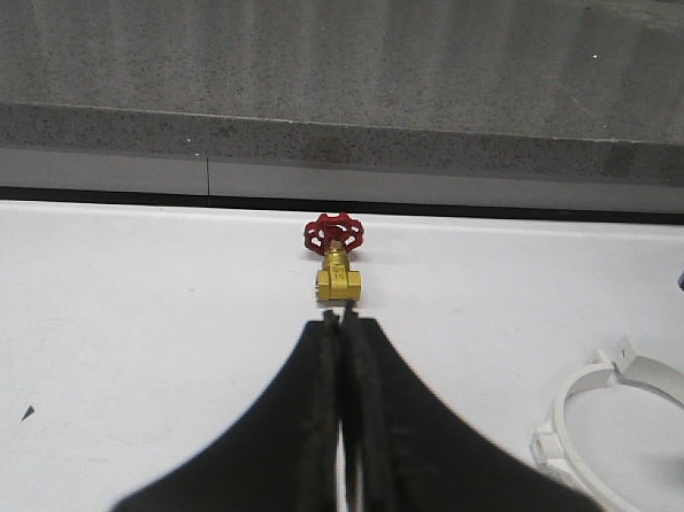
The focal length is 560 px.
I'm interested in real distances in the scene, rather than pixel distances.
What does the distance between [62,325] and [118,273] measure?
6.3 cm

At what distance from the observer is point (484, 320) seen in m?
0.458

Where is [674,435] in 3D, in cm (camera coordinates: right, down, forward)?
(22.2, 12.0, 38.7)

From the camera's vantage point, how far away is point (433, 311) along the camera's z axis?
461 millimetres

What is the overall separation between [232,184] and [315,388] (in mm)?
468

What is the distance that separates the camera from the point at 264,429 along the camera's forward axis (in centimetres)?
7.5

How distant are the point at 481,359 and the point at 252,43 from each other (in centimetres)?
43.8

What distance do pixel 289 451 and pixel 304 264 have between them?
424 mm

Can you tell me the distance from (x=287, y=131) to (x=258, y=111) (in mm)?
33

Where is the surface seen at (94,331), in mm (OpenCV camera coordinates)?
(-177, 54, 409)

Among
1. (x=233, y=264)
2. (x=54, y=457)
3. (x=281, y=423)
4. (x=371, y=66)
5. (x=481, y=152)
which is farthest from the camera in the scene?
(x=371, y=66)

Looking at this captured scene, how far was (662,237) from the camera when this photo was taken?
58.1 centimetres

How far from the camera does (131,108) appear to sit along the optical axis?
0.474 m

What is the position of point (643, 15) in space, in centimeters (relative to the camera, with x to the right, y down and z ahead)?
(51.8, -41.5, 96.2)

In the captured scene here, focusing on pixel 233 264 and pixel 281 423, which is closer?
pixel 281 423

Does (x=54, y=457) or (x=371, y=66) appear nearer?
(x=54, y=457)

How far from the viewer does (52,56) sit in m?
0.547

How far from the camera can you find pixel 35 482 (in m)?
0.320

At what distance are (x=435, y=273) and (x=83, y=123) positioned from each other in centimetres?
32.8

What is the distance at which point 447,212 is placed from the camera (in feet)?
1.888

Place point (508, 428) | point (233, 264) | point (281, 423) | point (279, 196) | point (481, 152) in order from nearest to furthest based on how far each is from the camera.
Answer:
1. point (281, 423)
2. point (508, 428)
3. point (233, 264)
4. point (481, 152)
5. point (279, 196)

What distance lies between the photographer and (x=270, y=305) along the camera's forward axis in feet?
1.468

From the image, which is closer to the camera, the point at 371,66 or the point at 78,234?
the point at 78,234
